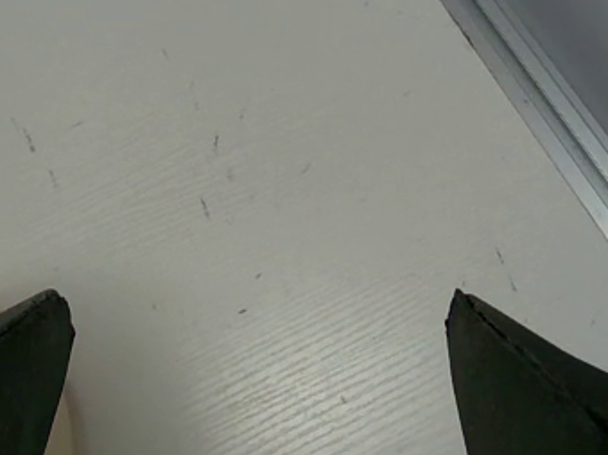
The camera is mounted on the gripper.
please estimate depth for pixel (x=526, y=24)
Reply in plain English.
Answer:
It's roughly 17.9in from the lens.
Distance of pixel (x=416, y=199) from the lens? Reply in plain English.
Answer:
Estimated at 15.5in.
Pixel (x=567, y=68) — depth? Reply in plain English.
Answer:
17.3in, roughly.
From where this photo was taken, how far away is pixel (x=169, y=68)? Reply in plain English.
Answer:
Pixel (x=169, y=68) sits about 17.9in away.
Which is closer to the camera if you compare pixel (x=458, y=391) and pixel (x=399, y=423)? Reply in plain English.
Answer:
Pixel (x=458, y=391) is nearer.
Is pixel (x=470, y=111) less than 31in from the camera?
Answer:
Yep.
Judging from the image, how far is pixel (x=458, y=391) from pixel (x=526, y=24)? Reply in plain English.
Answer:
That's roughly 14.6in.
